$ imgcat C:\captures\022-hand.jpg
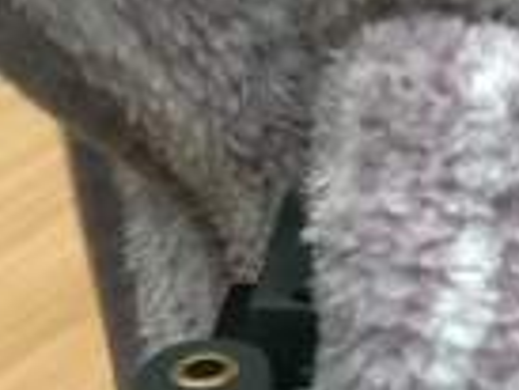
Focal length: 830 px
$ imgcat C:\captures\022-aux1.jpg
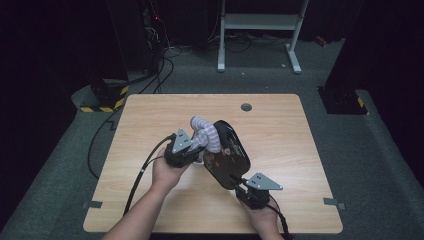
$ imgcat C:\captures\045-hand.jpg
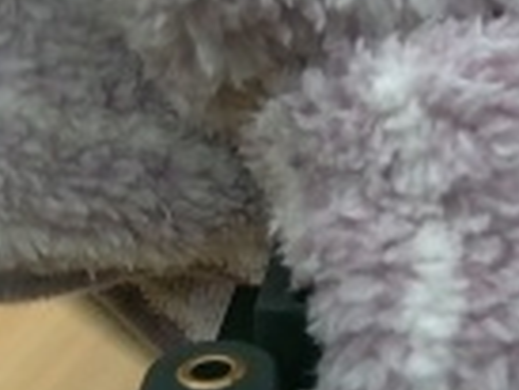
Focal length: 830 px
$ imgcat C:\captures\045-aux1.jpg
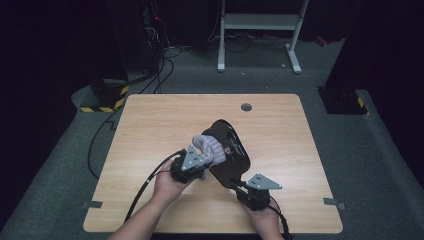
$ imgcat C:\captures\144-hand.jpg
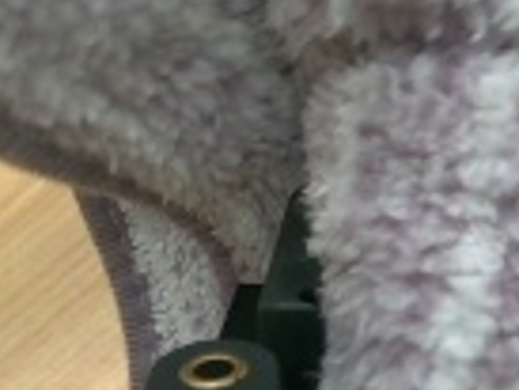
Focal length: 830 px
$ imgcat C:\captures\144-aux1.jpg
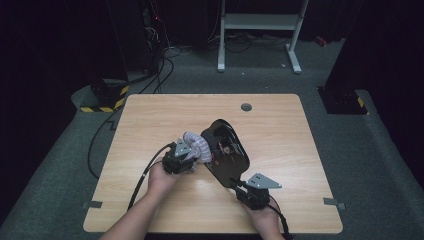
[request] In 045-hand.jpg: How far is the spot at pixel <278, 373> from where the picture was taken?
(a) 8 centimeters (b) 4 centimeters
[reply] (a)
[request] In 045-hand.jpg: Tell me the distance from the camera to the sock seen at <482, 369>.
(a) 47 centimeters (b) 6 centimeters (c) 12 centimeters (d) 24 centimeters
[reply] (b)
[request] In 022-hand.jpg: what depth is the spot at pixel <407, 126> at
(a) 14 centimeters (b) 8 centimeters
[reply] (b)
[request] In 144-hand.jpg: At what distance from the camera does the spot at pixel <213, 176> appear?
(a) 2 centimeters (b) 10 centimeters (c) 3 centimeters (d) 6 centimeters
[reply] (b)
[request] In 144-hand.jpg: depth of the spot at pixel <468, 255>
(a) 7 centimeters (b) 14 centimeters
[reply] (a)
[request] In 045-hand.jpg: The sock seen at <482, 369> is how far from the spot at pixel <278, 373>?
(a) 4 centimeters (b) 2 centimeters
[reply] (b)
